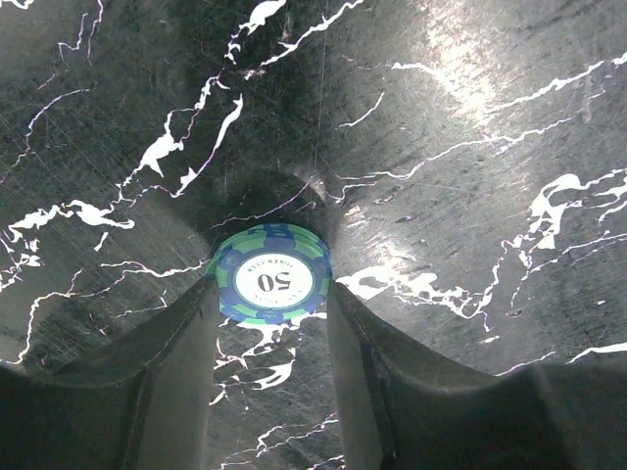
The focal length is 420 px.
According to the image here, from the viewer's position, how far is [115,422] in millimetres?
51

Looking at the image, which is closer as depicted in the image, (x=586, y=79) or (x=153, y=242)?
(x=586, y=79)

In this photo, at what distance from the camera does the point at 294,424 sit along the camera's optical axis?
0.780ft

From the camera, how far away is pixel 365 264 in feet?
0.537

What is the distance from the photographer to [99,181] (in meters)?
0.139

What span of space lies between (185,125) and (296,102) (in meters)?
0.035

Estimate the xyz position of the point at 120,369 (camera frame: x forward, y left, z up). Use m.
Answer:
(0.069, 0.033, -0.023)

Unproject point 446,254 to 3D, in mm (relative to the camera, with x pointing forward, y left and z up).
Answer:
(161, -49, -7)

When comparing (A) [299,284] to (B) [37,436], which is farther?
(A) [299,284]

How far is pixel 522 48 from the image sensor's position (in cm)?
11.7

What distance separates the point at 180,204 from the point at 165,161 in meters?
0.017

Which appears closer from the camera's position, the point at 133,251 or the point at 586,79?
the point at 586,79

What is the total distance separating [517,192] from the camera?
14.5cm

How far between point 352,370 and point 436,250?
79mm

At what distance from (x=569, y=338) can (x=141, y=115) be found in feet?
0.638

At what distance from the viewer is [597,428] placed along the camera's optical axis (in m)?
0.033

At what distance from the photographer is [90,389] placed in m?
0.043

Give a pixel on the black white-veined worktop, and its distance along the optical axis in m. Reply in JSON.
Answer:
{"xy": [478, 117], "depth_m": 0.129}
